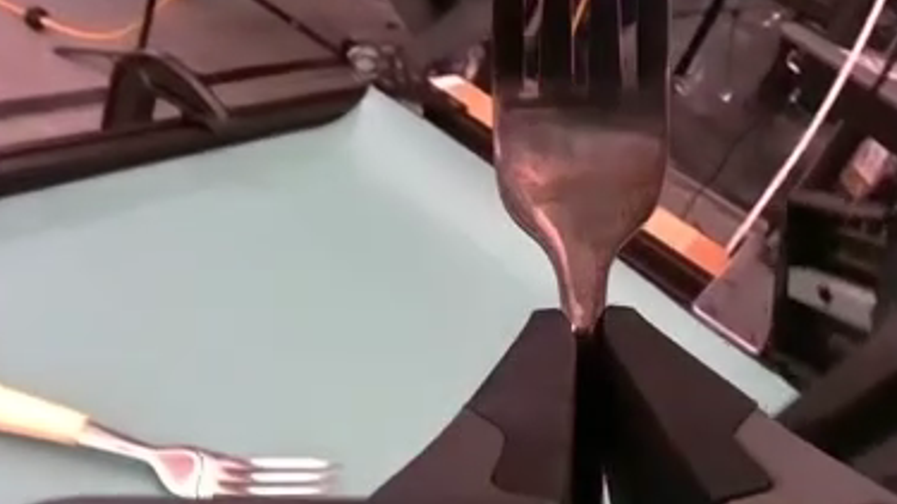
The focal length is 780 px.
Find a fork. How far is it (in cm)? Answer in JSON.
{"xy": [582, 94], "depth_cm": 11.0}
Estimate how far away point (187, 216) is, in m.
0.401
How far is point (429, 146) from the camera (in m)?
0.574
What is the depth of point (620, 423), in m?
0.084
